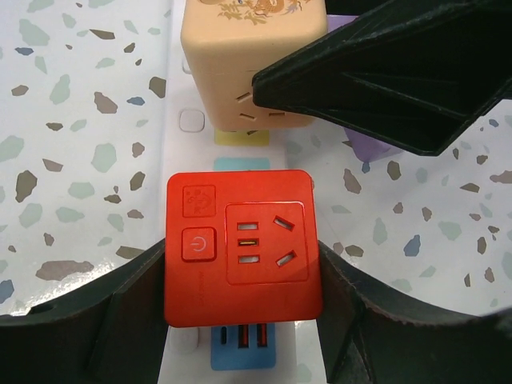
In the actual world, the red cube adapter at (242, 266) is how far from the purple power strip at (370, 150)? A rough figure will do. Tell me briefly.
roughly 160 mm
Looking at this photo, what's the depth of the red cube adapter? A rough figure will do. Tell me briefly.
It's about 117 mm away.
Measure the width of the red cube adapter from the image. A rough figure will do. Tell me briefly.
Probably around 57 mm.
how far away is the purple power strip from the camera in this shot
A rough figure will do. Tell me briefly.
Depth: 235 mm.
